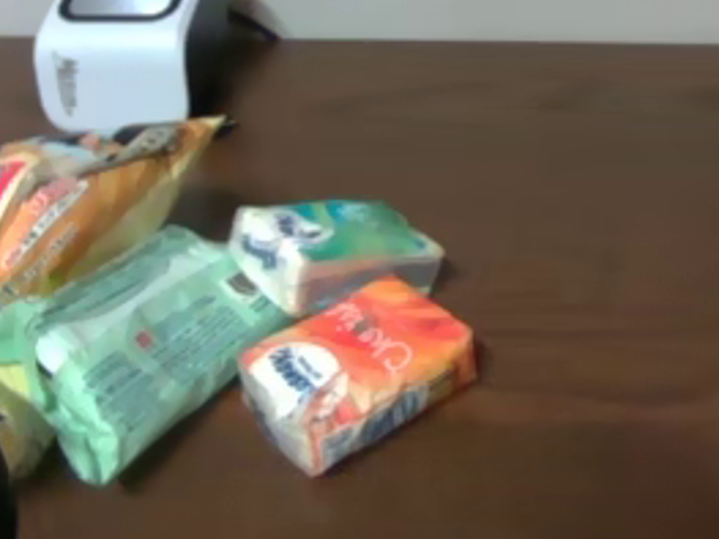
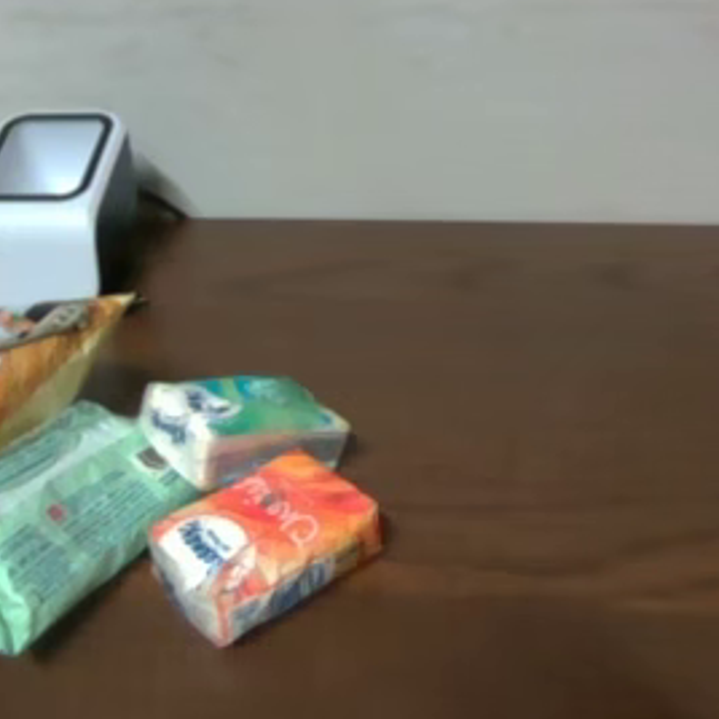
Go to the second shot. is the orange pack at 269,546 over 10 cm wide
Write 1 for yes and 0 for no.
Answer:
0
